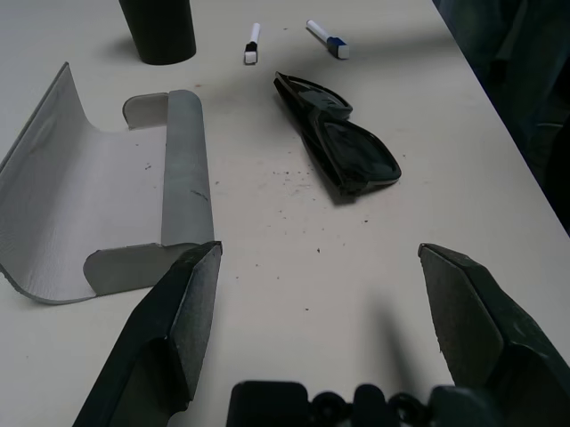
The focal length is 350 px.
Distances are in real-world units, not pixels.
**What distance separates the point at x=335, y=227 from the point at x=234, y=218? Round it.**
~2 inches

**how far is the point at x=175, y=326 from the point at x=314, y=52 in real life
Round it.**
~13 inches

**distance the point at x=256, y=39 and the point at x=175, y=130
Round it.**
~9 inches

**I want to know how far the point at x=175, y=326 is from the camera. Round it.**
~3 inches

**At what distance from the camera does the point at x=314, y=52 appear? Round it.**
~14 inches

